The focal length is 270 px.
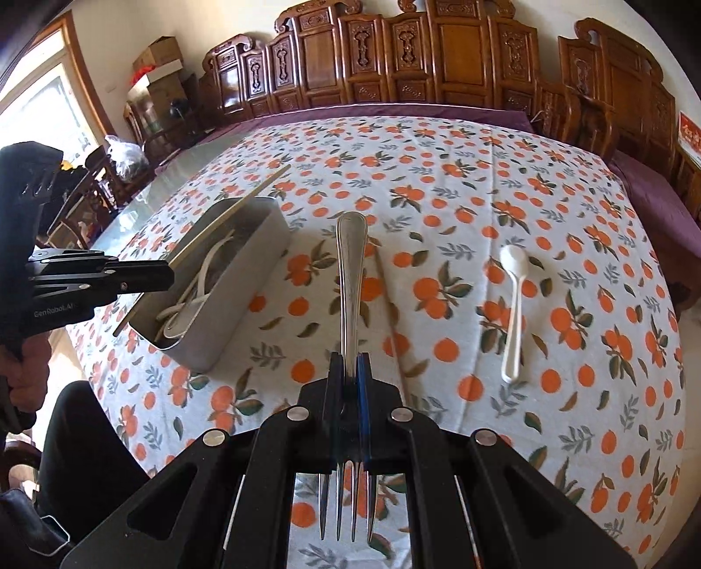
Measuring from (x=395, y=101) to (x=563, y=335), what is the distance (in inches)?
49.91

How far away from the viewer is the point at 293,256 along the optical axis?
1.001 feet

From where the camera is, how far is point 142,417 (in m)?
0.210

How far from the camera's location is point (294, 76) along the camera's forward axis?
110.1cm

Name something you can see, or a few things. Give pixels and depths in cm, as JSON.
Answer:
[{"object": "steel fork", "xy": [352, 280], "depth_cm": 14.3}]

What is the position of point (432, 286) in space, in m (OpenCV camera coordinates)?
(0.078, -0.008, 0.245)

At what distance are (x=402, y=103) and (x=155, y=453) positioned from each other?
1.358m

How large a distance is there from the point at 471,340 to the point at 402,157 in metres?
0.335

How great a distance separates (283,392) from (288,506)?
0.168 metres

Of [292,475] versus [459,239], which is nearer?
[292,475]

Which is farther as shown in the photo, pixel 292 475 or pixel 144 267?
pixel 144 267

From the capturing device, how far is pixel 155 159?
1.304 meters

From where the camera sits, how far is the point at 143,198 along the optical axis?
65.5 cm

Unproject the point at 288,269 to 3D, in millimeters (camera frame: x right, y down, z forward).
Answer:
(-68, -28, 294)

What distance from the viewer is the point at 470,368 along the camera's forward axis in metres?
0.192

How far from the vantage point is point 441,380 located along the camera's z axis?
19.1 centimetres

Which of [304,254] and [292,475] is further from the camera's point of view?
[304,254]

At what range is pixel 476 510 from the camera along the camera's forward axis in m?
0.050
